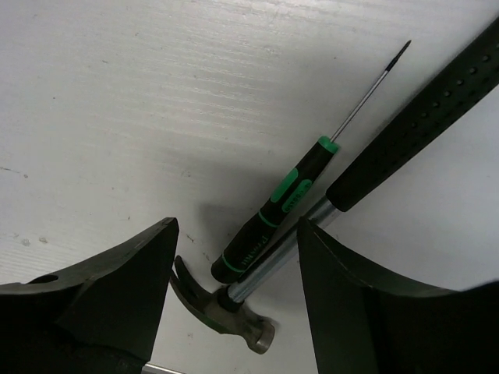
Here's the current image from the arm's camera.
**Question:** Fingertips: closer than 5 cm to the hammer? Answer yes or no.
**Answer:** yes

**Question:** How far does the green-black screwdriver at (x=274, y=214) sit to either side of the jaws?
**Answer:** Close to 1.9 cm to the right.

